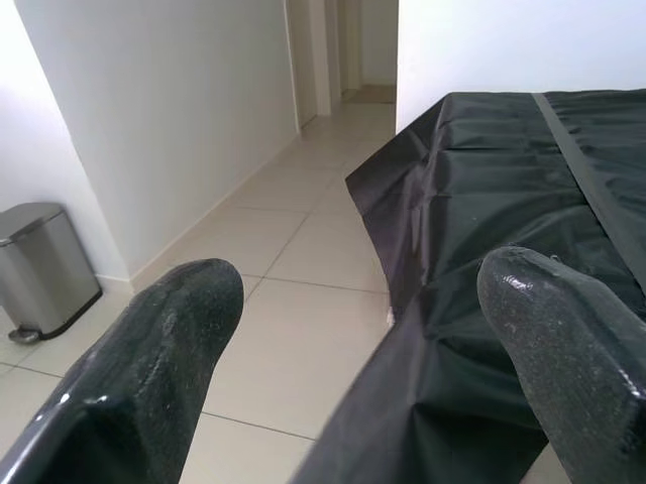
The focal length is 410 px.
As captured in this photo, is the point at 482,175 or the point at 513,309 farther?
the point at 482,175

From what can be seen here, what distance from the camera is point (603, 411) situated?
0.063m

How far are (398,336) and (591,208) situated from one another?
0.212 metres

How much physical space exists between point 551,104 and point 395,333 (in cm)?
54.6

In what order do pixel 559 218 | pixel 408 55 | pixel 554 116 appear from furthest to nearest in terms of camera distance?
pixel 408 55
pixel 554 116
pixel 559 218

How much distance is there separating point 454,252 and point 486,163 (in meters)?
0.187

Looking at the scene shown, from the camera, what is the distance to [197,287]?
0.083 metres

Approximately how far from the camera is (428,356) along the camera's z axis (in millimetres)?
257

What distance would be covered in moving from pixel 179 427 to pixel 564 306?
0.071 meters

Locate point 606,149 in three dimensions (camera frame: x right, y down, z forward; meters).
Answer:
(0.313, -0.103, 0.458)

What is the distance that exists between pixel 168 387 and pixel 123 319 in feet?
0.049

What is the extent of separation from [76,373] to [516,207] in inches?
14.90

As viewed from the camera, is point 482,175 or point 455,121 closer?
point 482,175

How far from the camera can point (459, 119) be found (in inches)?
24.34

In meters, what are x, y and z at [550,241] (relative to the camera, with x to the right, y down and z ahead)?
(0.175, 0.000, 0.320)

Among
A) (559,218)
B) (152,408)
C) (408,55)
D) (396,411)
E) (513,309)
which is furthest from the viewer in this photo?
(408,55)

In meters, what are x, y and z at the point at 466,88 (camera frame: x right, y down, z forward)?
(0.261, -0.286, 0.764)

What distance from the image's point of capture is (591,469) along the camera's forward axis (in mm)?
66

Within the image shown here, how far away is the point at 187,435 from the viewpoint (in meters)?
0.074

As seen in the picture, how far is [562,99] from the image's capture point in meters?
0.666

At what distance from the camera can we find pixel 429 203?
423mm

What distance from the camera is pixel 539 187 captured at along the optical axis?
1.309 feet
